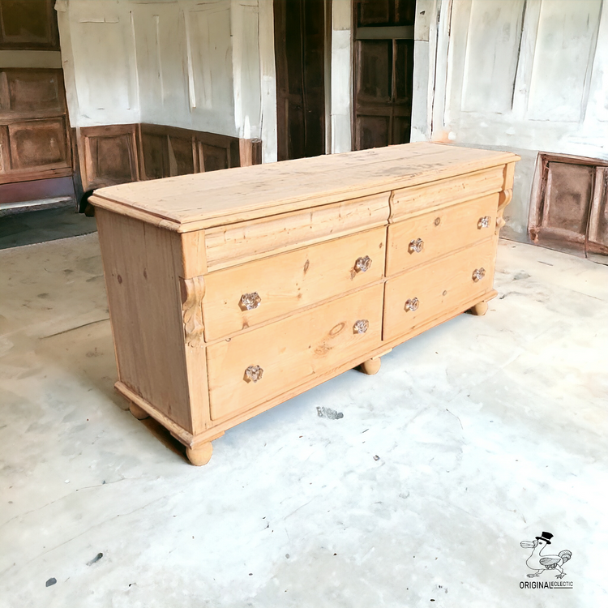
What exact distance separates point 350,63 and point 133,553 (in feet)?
14.9

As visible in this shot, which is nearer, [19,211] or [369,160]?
[369,160]

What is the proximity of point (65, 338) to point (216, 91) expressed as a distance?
306 centimetres

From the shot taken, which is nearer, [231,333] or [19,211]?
[231,333]

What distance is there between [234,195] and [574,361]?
6.27 feet

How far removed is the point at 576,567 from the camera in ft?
5.60

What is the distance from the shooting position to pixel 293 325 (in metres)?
2.27

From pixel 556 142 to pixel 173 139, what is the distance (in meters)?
3.66

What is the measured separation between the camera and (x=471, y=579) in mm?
1671

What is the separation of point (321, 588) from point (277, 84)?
18.7ft

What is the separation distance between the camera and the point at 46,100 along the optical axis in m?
5.86

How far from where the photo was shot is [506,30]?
173 inches

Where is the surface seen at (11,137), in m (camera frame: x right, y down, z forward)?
(-2.89, -1.65, 5.76)

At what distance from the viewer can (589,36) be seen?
4000mm

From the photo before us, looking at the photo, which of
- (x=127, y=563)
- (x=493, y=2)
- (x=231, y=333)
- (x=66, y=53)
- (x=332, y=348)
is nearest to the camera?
(x=127, y=563)

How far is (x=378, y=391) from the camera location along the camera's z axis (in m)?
2.65

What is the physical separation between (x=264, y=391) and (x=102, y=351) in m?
1.17

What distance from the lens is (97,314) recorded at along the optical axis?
11.3 ft

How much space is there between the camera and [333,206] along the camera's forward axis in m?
2.25

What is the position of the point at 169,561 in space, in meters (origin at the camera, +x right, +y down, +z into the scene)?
(-0.40, 0.77, 1.74)

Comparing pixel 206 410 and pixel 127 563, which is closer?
pixel 127 563

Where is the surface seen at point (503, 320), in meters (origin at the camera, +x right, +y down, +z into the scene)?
(1.15, 0.10, 3.35)

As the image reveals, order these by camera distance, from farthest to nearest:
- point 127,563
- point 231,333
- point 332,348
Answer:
point 332,348
point 231,333
point 127,563
